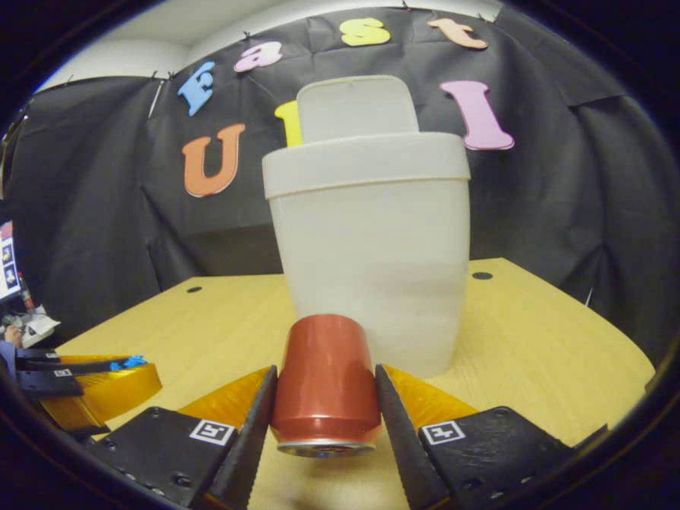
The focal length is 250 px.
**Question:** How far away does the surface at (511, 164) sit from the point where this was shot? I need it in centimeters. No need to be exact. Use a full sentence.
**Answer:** In this image, the depth of the surface at (511, 164) is roughly 56 centimeters.

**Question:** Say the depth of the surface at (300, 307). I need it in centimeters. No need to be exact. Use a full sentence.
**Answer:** In this image, the depth of the surface at (300, 307) is roughly 25 centimeters.

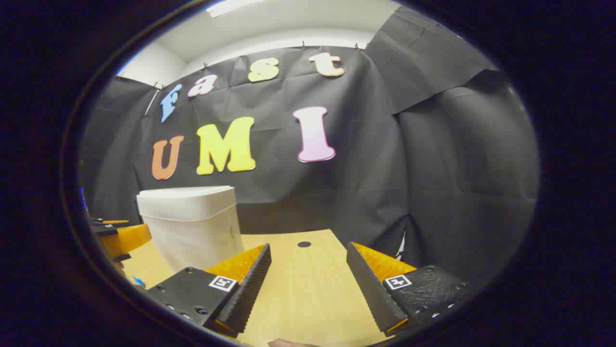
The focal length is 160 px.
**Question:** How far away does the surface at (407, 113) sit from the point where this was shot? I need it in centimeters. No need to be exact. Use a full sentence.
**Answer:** In this image, the depth of the surface at (407, 113) is roughly 56 centimeters.

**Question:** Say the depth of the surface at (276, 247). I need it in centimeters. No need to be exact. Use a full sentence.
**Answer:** In this image, the depth of the surface at (276, 247) is roughly 57 centimeters.

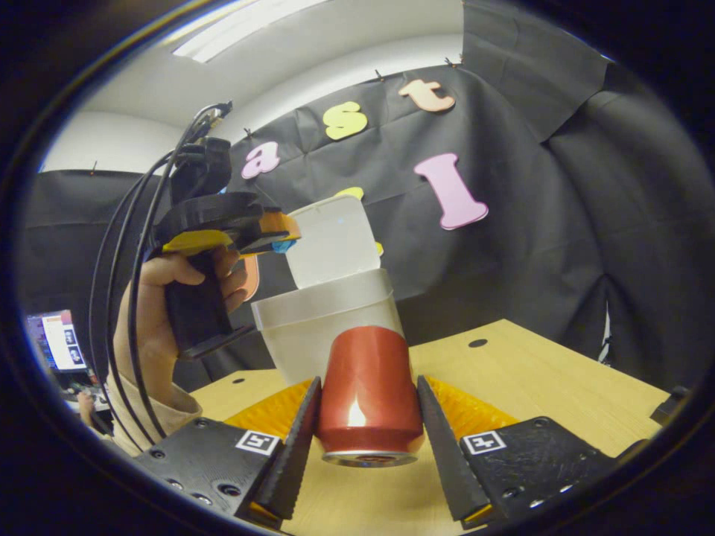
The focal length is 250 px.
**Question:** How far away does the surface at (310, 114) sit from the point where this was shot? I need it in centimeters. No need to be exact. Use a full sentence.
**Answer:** In this image, the depth of the surface at (310, 114) is roughly 95 centimeters.

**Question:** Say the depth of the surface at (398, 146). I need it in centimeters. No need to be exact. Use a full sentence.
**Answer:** In this image, the depth of the surface at (398, 146) is roughly 81 centimeters.

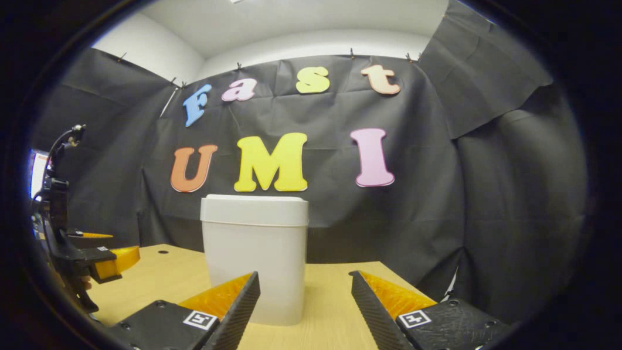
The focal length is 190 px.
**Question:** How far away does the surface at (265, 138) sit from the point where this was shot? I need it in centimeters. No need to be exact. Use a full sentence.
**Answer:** In this image, the depth of the surface at (265, 138) is roughly 90 centimeters.

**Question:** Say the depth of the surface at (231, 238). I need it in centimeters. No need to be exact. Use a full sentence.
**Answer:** In this image, the depth of the surface at (231, 238) is roughly 28 centimeters.

